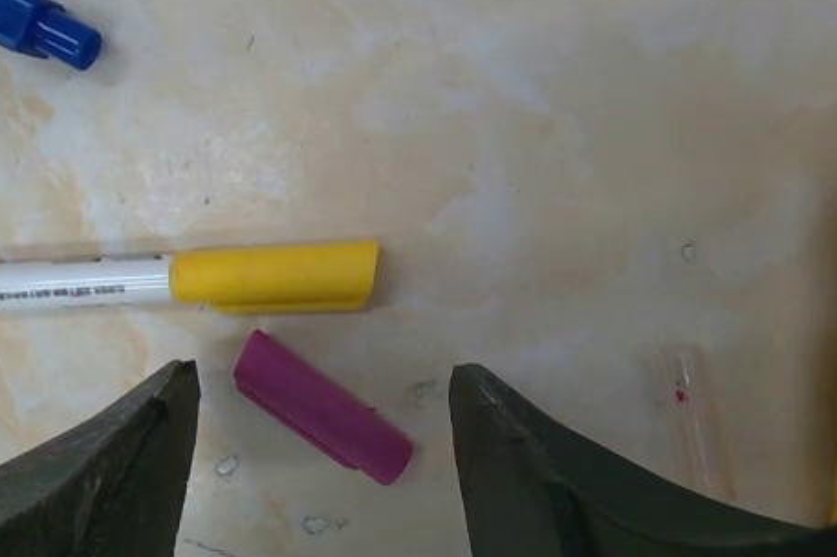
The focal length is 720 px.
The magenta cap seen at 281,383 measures 0.5 inches across.
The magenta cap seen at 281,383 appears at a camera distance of 5.8 inches.
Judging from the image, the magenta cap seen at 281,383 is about 1.7 inches long.
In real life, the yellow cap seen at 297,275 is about 1.6 inches long.
